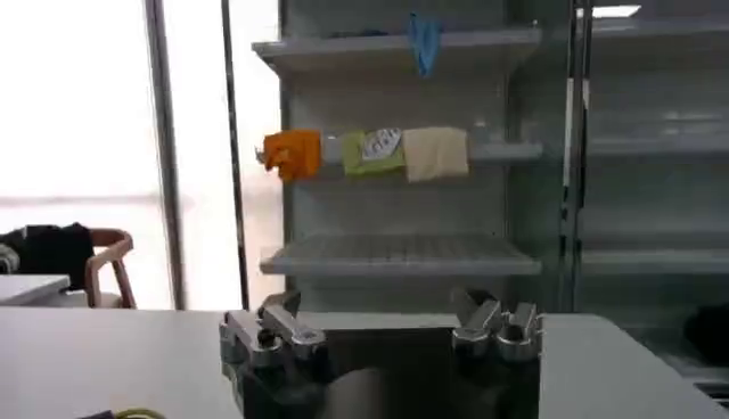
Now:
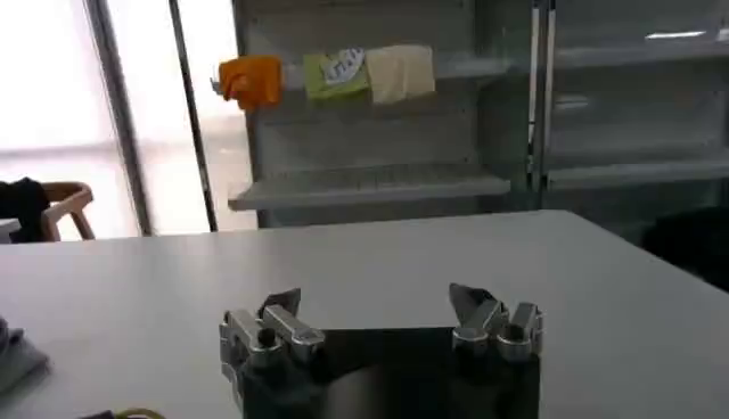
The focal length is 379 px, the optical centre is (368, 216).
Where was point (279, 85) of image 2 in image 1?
[319, 159]
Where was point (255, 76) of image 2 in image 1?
[297, 150]
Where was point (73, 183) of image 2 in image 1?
[116, 231]
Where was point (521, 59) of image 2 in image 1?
[554, 146]
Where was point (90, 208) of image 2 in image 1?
[129, 257]
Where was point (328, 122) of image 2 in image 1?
[361, 190]
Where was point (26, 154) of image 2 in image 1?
[80, 201]
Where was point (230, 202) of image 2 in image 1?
[260, 265]
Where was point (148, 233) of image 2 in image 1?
[178, 283]
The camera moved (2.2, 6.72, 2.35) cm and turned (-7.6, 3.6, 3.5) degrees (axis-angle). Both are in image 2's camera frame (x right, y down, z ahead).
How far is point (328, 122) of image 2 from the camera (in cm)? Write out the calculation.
Same point in image 1: (361, 190)
Lens distortion: small
Without the rotation = (361, 190) rotated by (7.6, -3.6, -3.5) degrees = (334, 140)
Parallax in y = 140 - 122 = 18 px
Pixels from centre = 140 - 216 = -76 px
Depth = (focal length * move down - pixels from centre * move ahead) / parallax = (379 * 6.72 - (-76) * 2.35) / 18 = (2546.88 - (-178.6)) / 18 = 2725.48 / 18 = 151.4 cm
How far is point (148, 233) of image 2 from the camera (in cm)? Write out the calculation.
Same point in image 1: (178, 283)
Lens distortion: small
Without the rotation = (178, 283) rotated by (7.6, -3.6, -3.5) degrees = (154, 246)
Parallax in y = 246 - 233 = 13 px
Pixels from centre = 246 - 216 = 30 px
Depth = (focal length * move down - pixels from centre * move ahead) / parallax = (379 * 6.72 - 30 * 2.35) / 13 = (2546.88 - 70.5) / 13 = 2476.38 / 13 = 190.5 cm
